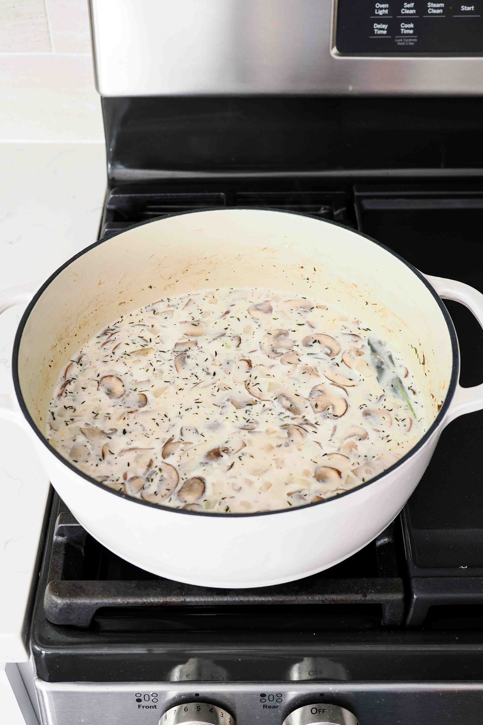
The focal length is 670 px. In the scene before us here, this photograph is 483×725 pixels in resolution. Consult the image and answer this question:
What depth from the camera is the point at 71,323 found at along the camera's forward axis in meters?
0.79

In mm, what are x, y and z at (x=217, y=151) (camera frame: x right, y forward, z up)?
(-38, 1073, 339)

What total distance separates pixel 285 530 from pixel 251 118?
2.42ft

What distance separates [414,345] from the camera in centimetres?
78

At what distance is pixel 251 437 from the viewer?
2.34 feet

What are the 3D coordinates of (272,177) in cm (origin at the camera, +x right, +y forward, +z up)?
(5, 110, 31)

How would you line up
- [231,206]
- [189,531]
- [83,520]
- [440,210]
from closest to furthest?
1. [189,531]
2. [83,520]
3. [231,206]
4. [440,210]

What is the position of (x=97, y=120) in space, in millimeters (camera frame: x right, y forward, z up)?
(-258, 1189, 431)

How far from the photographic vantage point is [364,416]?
74 centimetres

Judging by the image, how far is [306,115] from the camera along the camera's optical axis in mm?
1029

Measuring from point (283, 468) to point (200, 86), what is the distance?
1.97 feet

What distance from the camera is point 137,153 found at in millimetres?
1073

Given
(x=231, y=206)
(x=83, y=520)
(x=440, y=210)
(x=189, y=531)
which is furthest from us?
(x=440, y=210)

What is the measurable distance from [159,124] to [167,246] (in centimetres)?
30

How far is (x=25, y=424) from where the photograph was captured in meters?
0.54

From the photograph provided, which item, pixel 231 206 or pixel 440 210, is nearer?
pixel 231 206

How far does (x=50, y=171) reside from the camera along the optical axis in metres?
1.17

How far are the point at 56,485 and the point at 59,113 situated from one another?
84 cm

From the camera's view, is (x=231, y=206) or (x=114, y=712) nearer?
(x=114, y=712)

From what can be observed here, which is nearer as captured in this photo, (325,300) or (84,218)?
(325,300)

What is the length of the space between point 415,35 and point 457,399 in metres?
0.62

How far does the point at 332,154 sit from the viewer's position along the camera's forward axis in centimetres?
108

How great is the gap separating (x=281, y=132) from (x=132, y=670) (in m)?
0.80
